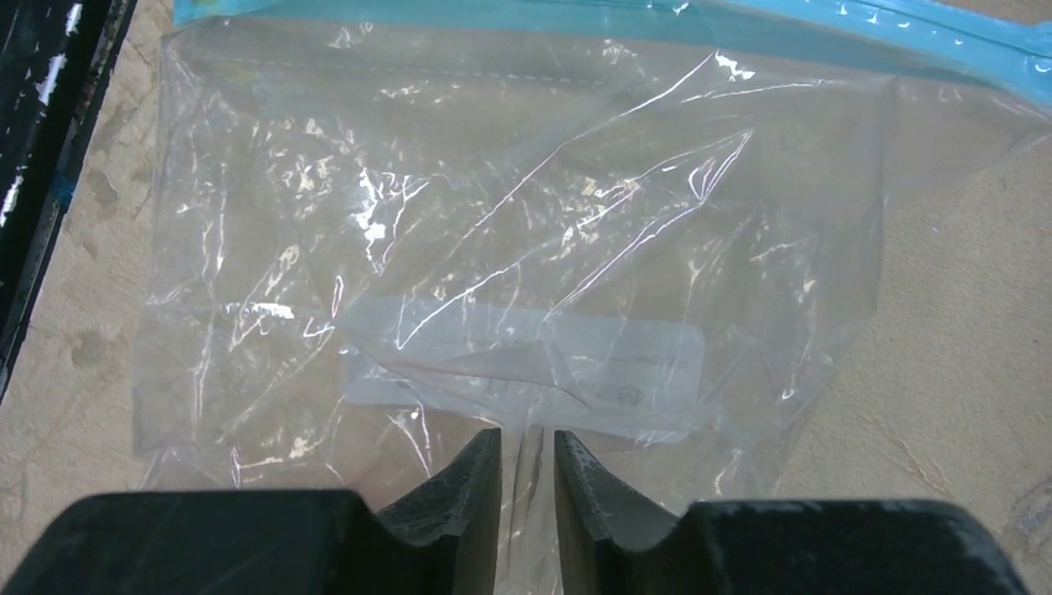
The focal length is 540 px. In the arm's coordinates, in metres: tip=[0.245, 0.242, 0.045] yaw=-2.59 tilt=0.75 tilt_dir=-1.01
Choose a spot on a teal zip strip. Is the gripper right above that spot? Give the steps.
Teal zip strip: at (973, 46)
Where the gripper would land: (528, 411)
Error right in the image ~ 0.154 m
Error up in the image ~ 0.125 m
Image right, in the arm's axes = (cos(yaw), sin(yaw)) = (cos(-2.59), sin(-2.59)) = (-0.852, -0.524)
Image up, in the arm's axes = (-sin(yaw), cos(yaw)) = (0.524, -0.852)
Move = error right * image right + error up * image up = 0.154 * (-0.852, -0.524) + 0.125 * (0.524, -0.852) = (-0.066, -0.187) m
Target = tip + move = (0.245, 0.242) + (-0.066, -0.187) = (0.179, 0.055) m
Length of the move = sqrt((-0.066)**2 + (-0.187)**2) = 0.198 m
Lined up (within 0.02 m)? 0.198 >= 0.02, so no
